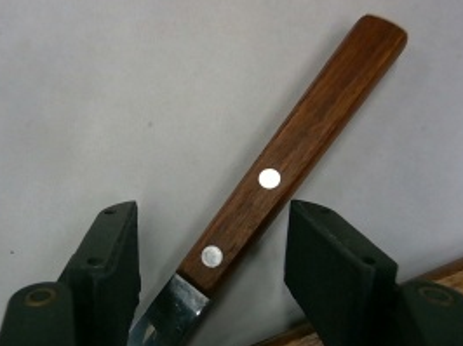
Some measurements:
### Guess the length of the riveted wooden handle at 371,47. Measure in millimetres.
95

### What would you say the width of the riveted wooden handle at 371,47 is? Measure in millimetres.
14

